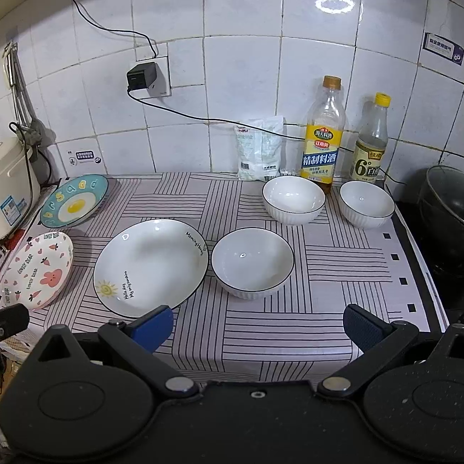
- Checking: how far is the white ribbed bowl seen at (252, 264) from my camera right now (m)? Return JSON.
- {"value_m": 0.42}
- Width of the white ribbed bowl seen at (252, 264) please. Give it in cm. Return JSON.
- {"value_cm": 12}
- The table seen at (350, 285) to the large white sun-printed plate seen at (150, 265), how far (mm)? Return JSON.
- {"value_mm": 336}
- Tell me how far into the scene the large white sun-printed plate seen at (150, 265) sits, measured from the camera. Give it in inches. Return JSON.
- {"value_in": 17}
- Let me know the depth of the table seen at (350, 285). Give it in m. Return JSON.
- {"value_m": 0.42}
